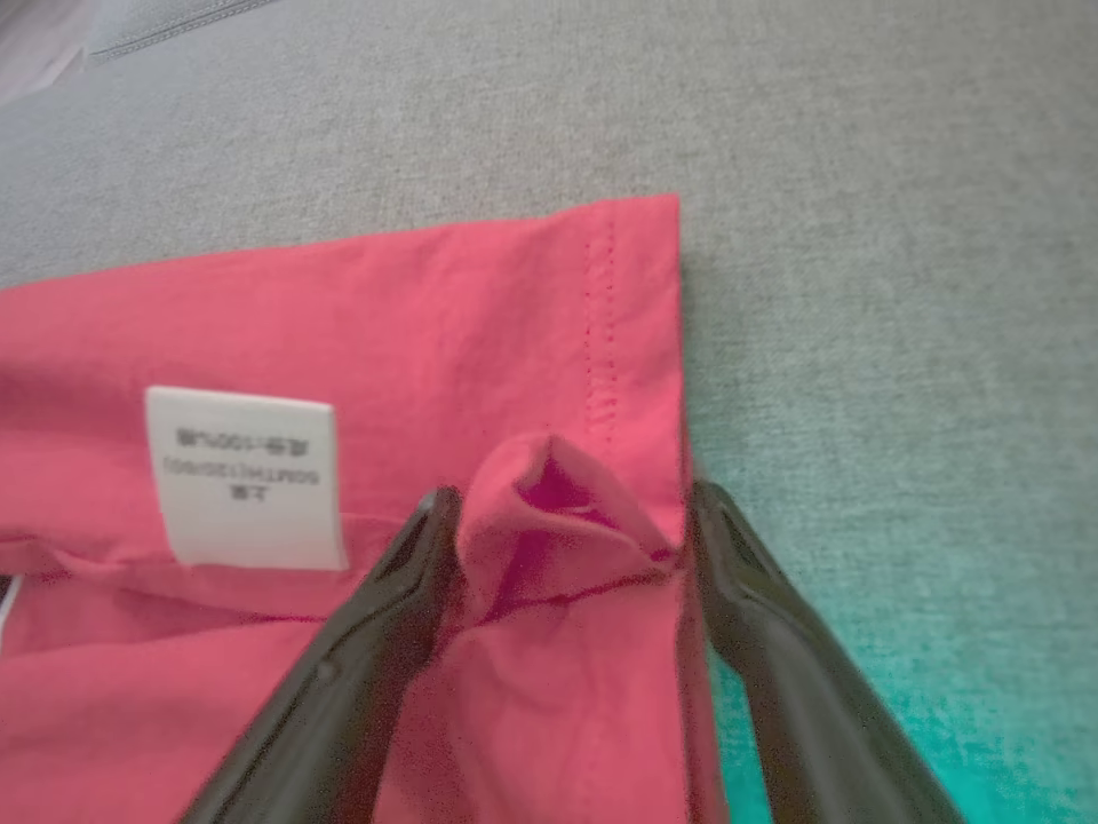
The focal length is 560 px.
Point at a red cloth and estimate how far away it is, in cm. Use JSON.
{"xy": [480, 335], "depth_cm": 10.6}
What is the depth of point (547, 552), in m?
0.090
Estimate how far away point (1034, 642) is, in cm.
8.0
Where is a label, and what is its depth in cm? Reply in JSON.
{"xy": [241, 448], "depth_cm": 8.1}
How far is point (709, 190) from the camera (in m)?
0.125
